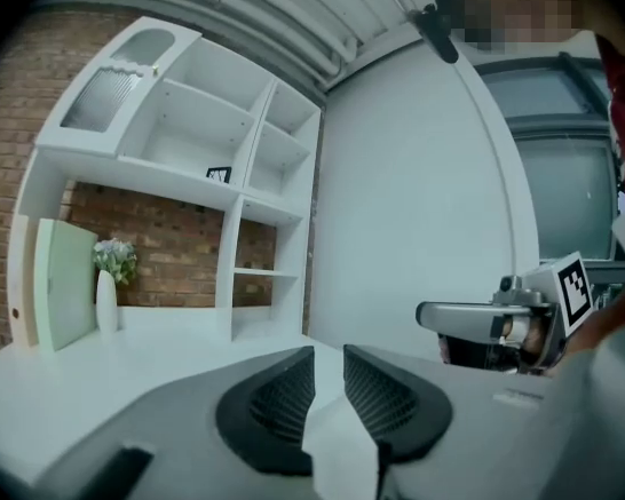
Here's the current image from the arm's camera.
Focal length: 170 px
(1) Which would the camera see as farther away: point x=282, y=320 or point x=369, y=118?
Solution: point x=369, y=118
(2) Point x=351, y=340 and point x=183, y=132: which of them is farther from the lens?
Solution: point x=351, y=340
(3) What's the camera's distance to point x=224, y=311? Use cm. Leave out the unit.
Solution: 51.8
